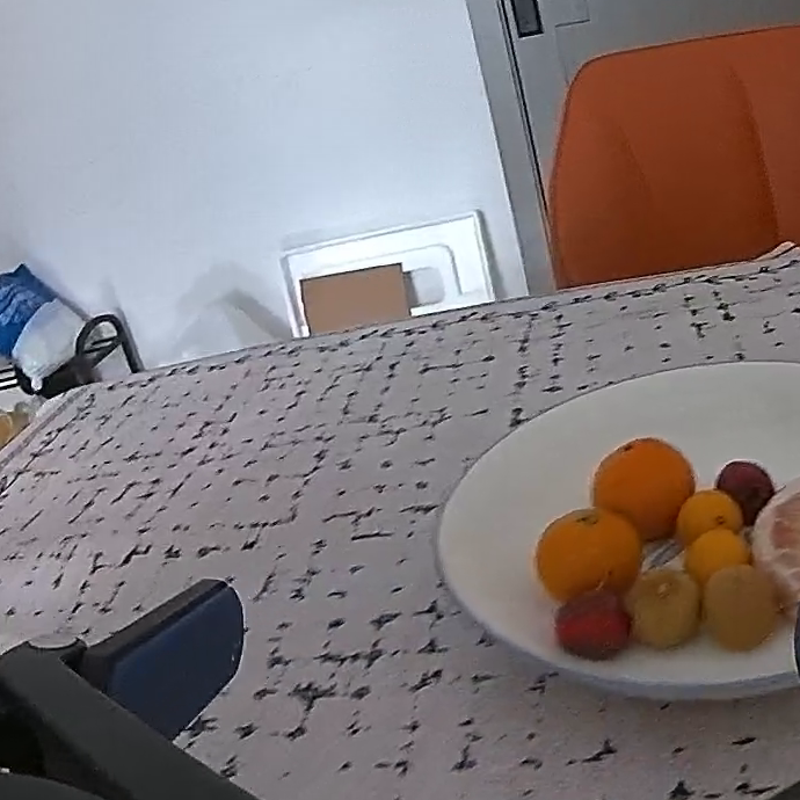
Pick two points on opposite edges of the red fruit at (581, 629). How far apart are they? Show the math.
Actual size: about 2.5 cm
Endpoints: (556, 636), (628, 617)
Apparent size = sqrt((628 - 556)^2 + (636 - 617)^2) = 74 px
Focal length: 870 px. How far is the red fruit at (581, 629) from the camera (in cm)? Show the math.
Distance = focal length * actual size / apparent size = 870 * 2.5 / 74 = 29.4 cm
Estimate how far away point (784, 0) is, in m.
1.623
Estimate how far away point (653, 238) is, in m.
0.833
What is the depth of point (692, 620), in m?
0.278
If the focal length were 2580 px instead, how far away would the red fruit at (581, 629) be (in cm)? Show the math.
Distance = focal length * actual size / apparent size = 2580 * 2.5 / 74 = 87.2 cm
